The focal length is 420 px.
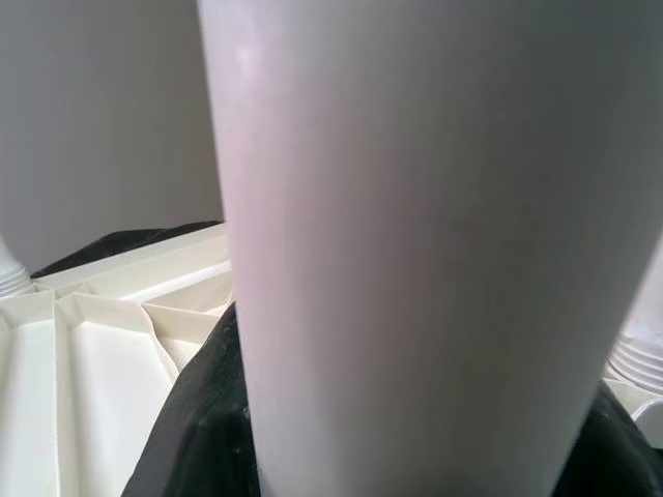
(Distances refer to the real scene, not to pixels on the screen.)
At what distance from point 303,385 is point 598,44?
53 mm

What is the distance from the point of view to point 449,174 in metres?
0.04

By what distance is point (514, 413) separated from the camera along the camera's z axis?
58 mm

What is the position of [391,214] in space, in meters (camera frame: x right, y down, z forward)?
(0.007, -0.003, 0.047)

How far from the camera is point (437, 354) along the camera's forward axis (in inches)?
2.08

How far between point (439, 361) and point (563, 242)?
21 mm

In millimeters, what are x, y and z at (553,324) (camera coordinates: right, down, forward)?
(28, 10, 53)

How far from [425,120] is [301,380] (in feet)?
0.12

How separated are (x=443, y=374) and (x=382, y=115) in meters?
0.03

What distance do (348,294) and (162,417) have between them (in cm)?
3.6

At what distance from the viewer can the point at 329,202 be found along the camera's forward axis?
0.05 metres

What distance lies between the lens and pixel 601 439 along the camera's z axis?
6.3cm

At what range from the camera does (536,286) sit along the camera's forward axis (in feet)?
0.16

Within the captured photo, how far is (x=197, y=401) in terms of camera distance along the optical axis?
60 millimetres

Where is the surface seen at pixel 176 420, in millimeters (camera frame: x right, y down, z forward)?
(-22, 25, 59)

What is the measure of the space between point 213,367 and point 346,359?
2.3 cm

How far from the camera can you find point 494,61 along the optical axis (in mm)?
41

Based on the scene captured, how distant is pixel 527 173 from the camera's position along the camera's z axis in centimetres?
4.5

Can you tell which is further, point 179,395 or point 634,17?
point 179,395
